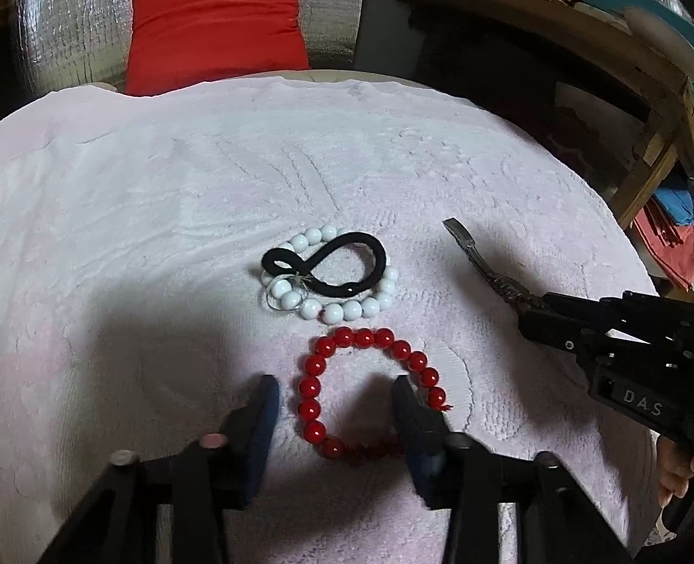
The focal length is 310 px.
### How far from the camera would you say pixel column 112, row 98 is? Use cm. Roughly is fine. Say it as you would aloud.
Thirty-two centimetres.

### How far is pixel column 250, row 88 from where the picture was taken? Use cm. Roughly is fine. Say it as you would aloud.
Thirty-four centimetres.

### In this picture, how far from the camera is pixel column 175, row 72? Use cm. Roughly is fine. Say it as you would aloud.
Forty-three centimetres.

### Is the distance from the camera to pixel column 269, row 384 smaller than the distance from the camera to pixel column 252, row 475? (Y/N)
N.

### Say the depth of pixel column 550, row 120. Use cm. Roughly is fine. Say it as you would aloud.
Fifty-six centimetres.

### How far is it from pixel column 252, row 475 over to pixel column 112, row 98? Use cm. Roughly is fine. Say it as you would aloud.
Fifty-six centimetres.

